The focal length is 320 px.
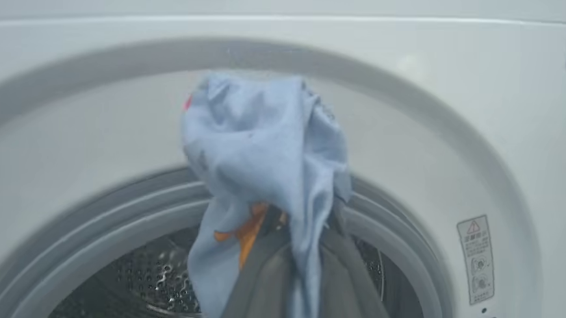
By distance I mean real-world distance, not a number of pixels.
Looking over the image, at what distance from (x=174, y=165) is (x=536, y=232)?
0.850 feet

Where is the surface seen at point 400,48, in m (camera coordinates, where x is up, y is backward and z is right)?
(0.060, -0.167, 0.064)

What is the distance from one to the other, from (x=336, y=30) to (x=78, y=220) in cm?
16.5

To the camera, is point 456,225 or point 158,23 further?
point 456,225

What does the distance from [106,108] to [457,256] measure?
0.25 m

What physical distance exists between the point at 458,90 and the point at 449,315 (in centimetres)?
18.5

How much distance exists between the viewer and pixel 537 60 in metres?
0.18

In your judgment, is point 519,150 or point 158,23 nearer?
point 158,23

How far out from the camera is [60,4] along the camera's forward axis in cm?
14.0

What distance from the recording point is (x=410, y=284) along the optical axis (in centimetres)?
23.3

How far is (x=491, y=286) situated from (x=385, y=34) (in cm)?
22.9

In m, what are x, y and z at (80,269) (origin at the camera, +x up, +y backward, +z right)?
(-0.060, -0.181, -0.110)

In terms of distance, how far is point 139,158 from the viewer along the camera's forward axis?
0.17m

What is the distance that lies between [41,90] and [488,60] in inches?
9.18

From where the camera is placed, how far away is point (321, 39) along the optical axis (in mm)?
160

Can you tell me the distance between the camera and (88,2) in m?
0.14

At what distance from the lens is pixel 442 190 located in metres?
0.21

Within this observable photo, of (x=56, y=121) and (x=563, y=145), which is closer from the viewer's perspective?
(x=56, y=121)

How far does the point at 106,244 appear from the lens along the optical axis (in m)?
0.18

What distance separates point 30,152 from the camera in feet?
0.51

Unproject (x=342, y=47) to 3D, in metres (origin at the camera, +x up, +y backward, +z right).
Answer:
(0.058, -0.162, 0.031)
